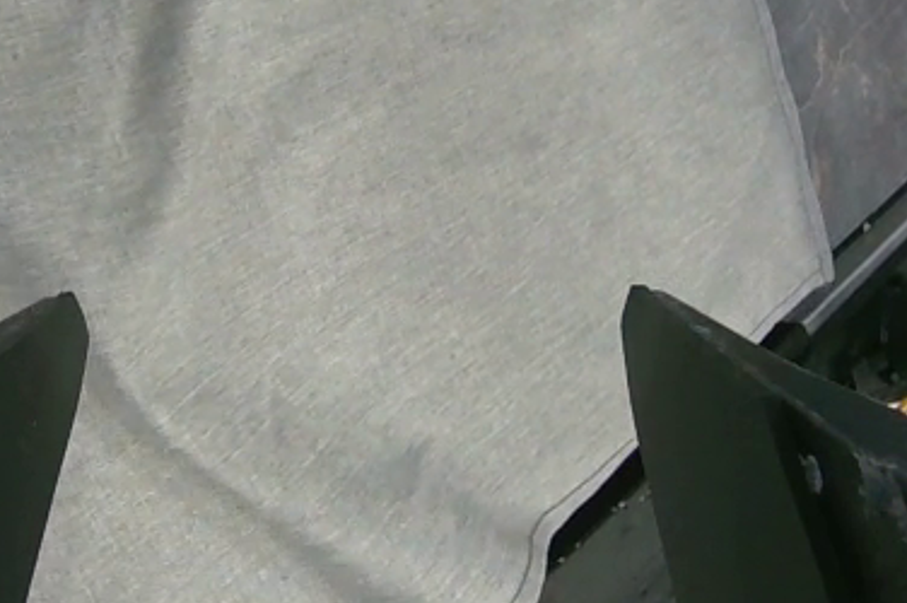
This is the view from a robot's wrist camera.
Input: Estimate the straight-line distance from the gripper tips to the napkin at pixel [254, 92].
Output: 20.5 cm.
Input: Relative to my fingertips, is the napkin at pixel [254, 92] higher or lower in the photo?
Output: Higher.
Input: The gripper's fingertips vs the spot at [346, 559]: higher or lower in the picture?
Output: Higher.
